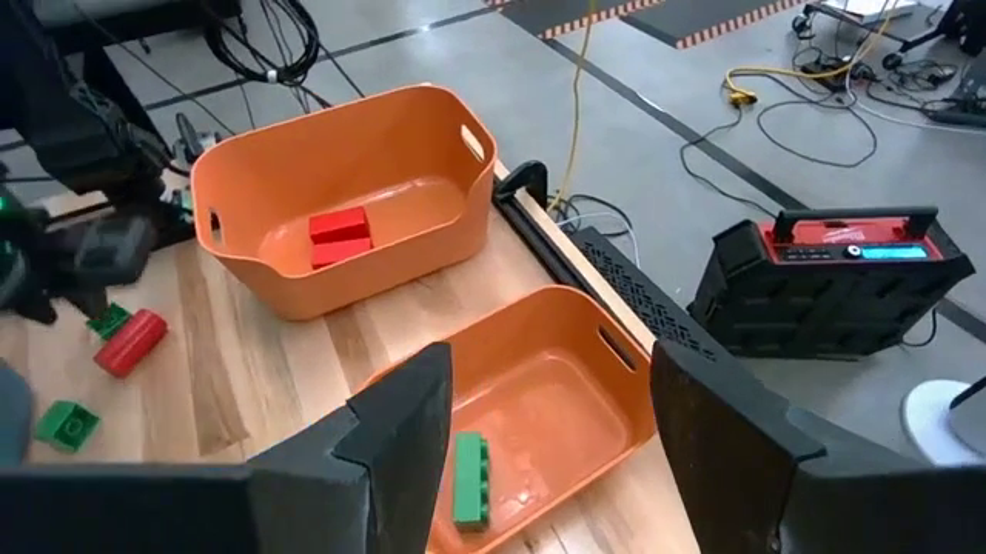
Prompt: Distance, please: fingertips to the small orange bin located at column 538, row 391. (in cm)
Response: 34.0 cm

